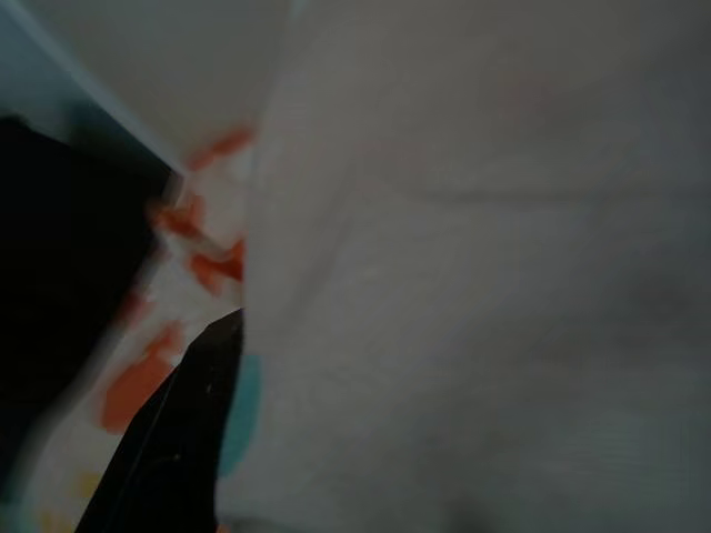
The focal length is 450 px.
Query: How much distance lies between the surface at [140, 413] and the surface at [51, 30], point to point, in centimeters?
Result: 35.3cm
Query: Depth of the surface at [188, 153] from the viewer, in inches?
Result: 13.9in
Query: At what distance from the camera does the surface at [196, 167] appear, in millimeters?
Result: 341mm
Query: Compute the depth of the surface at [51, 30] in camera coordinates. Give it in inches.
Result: 12.5in
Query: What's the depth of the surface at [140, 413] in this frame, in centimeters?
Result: 7.9cm
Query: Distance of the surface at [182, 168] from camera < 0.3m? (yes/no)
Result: no
